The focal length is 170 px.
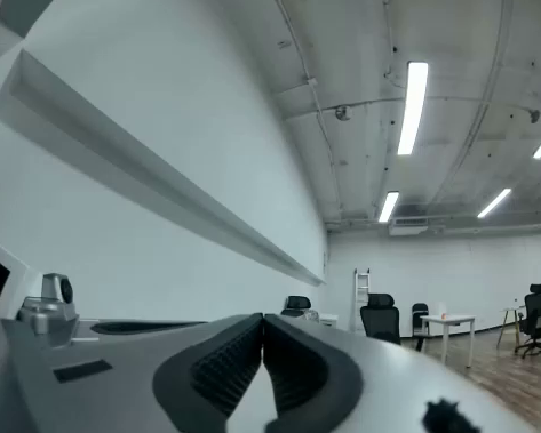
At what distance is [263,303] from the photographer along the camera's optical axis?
1.51 meters

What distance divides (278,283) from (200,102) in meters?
1.79

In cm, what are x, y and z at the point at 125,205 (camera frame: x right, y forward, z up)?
(-57.5, 56.3, 5.3)

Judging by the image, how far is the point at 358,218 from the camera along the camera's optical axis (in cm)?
428.3

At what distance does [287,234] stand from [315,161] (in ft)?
4.97

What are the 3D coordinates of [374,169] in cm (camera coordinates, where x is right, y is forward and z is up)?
(186.8, 280.9, 85.9)

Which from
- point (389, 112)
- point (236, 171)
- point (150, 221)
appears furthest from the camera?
point (389, 112)

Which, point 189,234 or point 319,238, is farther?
point 319,238

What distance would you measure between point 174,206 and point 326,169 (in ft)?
8.50

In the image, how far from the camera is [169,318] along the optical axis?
0.66 metres

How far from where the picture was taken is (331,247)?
195.13 inches

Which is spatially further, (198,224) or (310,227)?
(310,227)

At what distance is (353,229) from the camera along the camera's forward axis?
4713 millimetres

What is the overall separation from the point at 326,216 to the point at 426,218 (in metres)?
2.61

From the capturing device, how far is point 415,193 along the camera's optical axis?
3.16m

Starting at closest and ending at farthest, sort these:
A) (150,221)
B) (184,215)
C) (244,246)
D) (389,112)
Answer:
(150,221) < (184,215) < (244,246) < (389,112)

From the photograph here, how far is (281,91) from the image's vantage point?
165.1 cm

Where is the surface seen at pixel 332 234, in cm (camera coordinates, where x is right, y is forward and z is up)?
(188.9, 509.0, -54.8)

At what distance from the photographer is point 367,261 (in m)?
4.33

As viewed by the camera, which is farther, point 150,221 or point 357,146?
point 357,146

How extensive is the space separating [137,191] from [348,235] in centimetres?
515.7

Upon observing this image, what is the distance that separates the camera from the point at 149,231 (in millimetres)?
648

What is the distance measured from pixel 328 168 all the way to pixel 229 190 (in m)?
2.30
